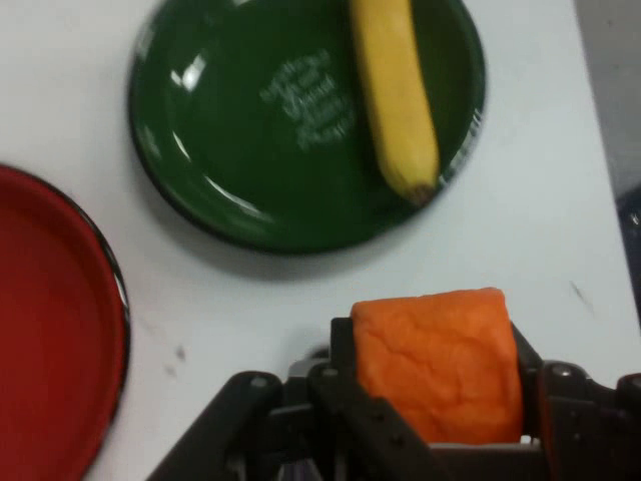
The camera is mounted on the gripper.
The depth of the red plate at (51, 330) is 37.2cm.
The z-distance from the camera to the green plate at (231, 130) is 39.7cm.
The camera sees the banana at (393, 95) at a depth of 35.7cm.
